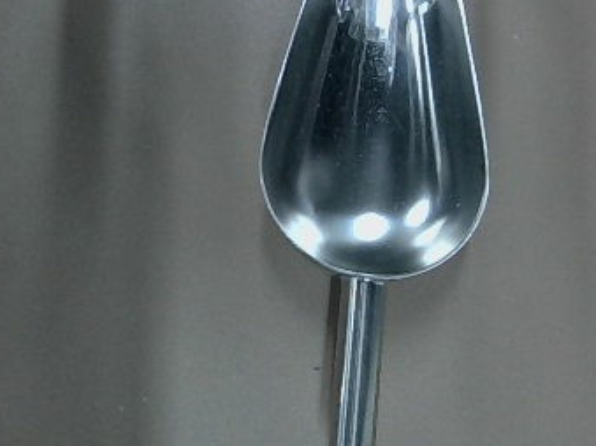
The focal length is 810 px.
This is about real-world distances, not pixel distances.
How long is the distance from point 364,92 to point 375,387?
0.128 m

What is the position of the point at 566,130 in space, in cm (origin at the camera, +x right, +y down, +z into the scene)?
(12.8, -4.4, 39.0)

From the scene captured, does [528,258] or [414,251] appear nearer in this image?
[414,251]

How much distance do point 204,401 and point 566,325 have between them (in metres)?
0.172

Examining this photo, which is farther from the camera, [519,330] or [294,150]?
[519,330]

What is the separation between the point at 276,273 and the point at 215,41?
0.374 ft

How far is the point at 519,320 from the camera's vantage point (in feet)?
1.269

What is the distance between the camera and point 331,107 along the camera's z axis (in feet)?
1.185

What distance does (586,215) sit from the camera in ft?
1.279

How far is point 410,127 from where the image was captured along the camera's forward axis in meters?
0.359

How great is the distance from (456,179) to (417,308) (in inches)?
2.68

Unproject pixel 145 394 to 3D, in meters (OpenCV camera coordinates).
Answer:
(-0.070, 0.079, 0.376)

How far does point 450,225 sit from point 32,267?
191 millimetres

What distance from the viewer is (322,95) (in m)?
0.361

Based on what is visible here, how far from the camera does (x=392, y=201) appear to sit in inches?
14.04

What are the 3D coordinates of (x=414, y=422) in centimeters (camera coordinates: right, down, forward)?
(5.3, 9.2, 38.3)

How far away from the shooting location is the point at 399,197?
1.169 feet

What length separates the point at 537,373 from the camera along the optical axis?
0.387 metres

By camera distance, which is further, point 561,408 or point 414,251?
point 561,408

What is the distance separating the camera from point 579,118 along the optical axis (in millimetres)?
391

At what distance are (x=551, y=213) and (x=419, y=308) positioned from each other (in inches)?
3.03
